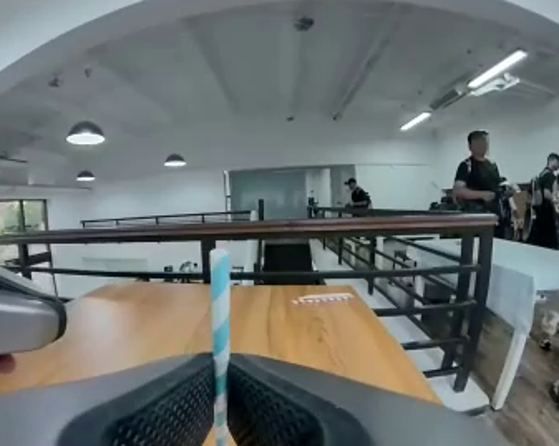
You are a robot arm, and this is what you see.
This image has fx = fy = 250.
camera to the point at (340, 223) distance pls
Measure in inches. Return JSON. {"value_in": 42.1}
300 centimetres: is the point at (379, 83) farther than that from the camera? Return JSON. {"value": true}
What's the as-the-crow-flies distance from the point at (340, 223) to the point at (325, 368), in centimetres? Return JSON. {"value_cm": 69.8}
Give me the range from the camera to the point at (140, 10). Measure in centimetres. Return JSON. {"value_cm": 100.0}
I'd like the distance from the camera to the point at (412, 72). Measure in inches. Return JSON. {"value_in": 166.1}
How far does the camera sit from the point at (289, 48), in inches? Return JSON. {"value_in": 146.2}
